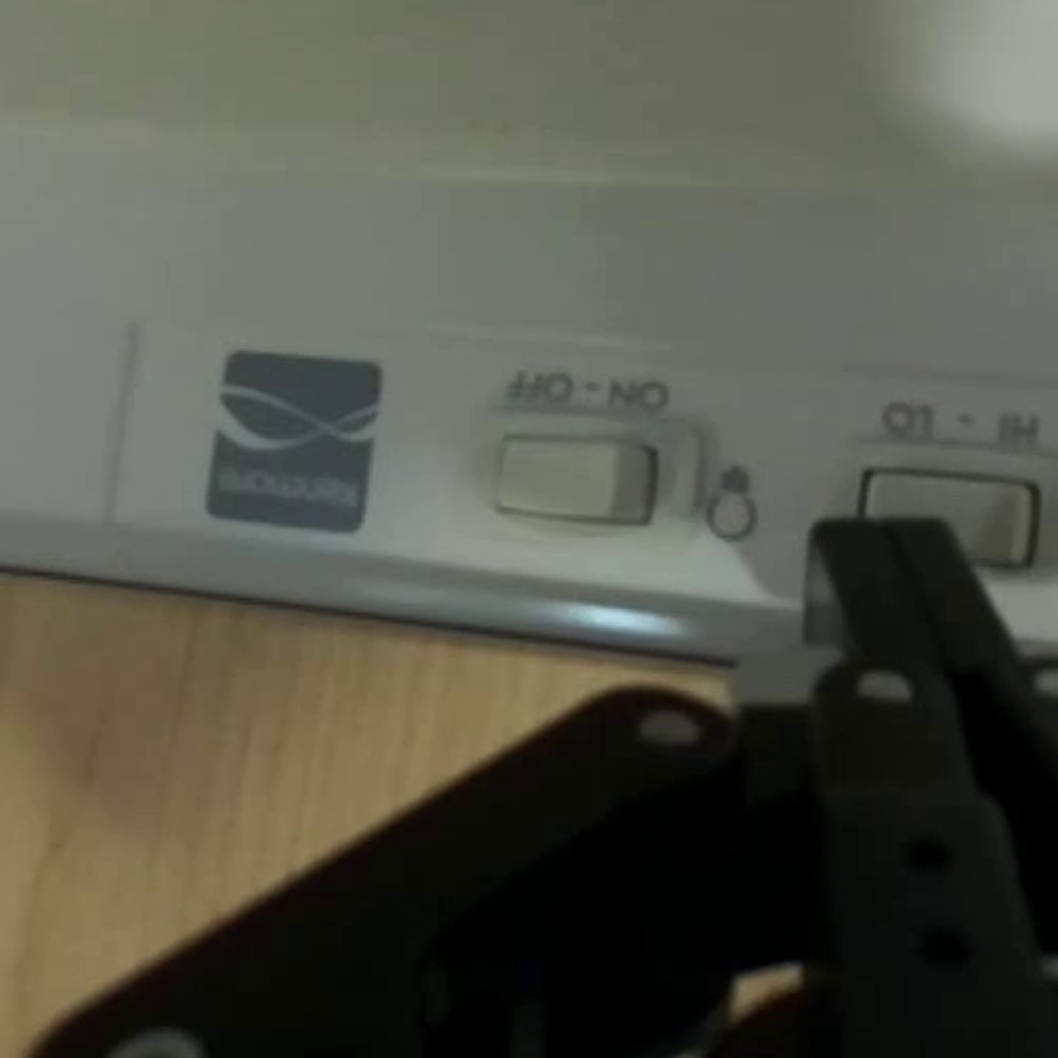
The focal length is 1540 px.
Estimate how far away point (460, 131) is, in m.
0.198
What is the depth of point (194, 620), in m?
0.196
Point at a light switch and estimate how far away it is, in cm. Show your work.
Pixel: (576, 477)
Opposite edges: (497, 472), (654, 485)
Apparent size = sqrt((654 - 497)^2 + (485 - 472)^2) = 158 px
Actual size: about 2.0 cm
Distance = focal length * actual size / apparent size = 1540 * 2.0 / 158 = 19.5 cm
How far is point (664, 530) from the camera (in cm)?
19.2
